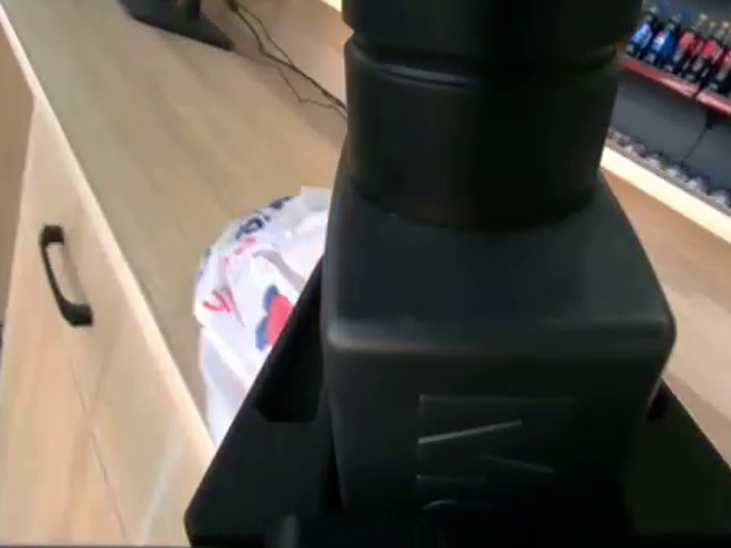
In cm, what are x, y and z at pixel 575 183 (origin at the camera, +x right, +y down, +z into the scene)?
(2.5, -1.1, 6.4)

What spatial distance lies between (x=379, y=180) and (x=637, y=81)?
7.456 feet

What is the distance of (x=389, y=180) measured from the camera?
66 millimetres

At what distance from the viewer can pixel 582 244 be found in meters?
0.063

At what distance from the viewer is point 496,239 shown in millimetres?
64

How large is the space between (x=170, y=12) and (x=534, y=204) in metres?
1.144

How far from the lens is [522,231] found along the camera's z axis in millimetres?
64

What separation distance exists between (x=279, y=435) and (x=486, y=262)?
0.126 feet

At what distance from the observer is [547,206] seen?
0.209 ft

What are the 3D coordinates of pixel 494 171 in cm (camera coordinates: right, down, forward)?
(1.5, -1.2, 6.0)

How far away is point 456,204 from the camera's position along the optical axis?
6.3 centimetres

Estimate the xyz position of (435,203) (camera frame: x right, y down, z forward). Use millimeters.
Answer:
(8, -8, 64)

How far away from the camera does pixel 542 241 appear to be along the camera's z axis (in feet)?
0.207

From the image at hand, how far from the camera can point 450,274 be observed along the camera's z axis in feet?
0.198

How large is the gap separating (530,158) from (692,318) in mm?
611

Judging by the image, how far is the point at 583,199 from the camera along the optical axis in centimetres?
6.6
